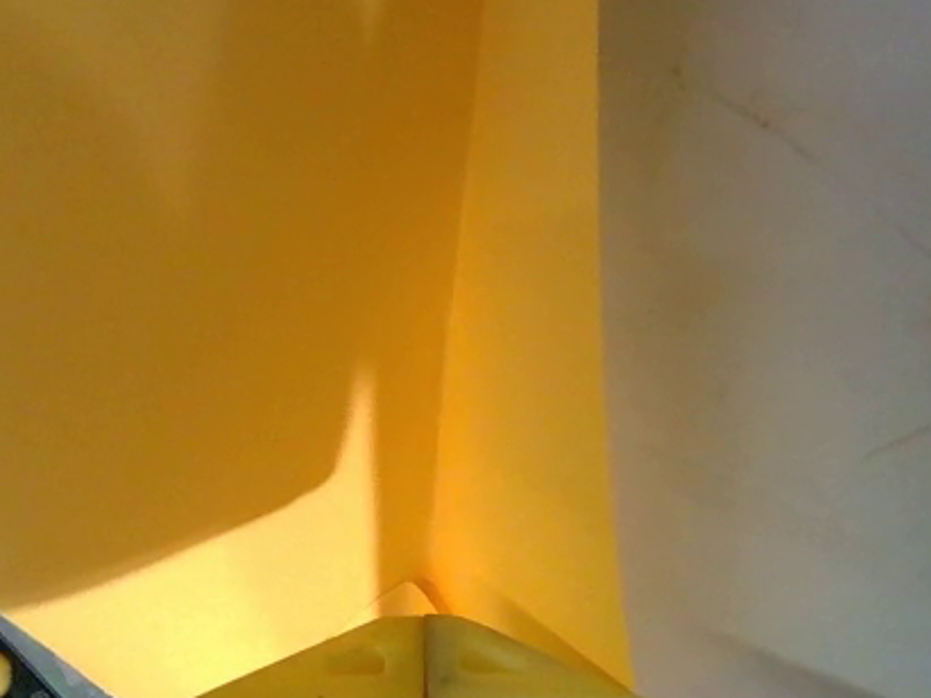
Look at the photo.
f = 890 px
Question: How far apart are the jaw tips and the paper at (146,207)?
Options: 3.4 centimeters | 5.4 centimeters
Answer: 5.4 centimeters

